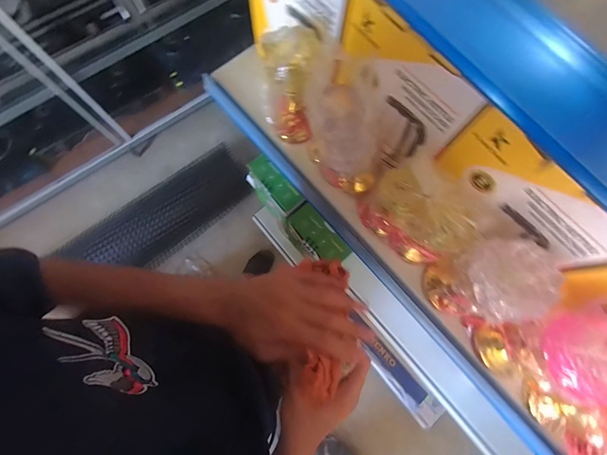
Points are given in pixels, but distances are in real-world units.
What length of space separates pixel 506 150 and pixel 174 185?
50.18 inches

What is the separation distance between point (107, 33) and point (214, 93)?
876 mm

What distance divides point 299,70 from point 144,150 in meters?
1.465

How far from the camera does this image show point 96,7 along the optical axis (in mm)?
1048

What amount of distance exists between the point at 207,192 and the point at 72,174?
0.666 meters

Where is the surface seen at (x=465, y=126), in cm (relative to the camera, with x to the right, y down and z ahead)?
(18.0, -11.3, 34.1)

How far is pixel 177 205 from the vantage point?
132.5cm

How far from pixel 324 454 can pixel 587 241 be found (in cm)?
132.1

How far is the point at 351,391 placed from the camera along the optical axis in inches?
14.15

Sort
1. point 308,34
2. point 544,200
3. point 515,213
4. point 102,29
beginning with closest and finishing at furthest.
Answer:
point 544,200 → point 515,213 → point 308,34 → point 102,29

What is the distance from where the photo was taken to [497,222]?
1.328 ft

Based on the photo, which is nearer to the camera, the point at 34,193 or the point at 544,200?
the point at 544,200

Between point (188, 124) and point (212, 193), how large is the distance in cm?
47.1

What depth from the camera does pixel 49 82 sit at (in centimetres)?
108.3

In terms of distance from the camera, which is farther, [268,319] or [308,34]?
[308,34]

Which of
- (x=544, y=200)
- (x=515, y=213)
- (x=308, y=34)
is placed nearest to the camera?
(x=544, y=200)

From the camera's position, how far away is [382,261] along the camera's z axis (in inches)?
21.00

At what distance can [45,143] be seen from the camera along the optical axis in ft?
4.407

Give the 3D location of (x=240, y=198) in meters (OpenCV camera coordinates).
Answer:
(-0.308, -0.143, 1.493)

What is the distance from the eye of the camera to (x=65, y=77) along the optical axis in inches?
42.81

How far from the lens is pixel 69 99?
44.17 inches

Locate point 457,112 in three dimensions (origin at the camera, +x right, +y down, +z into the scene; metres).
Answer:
(0.170, -0.127, 0.337)

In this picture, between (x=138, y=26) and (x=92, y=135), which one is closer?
(x=138, y=26)
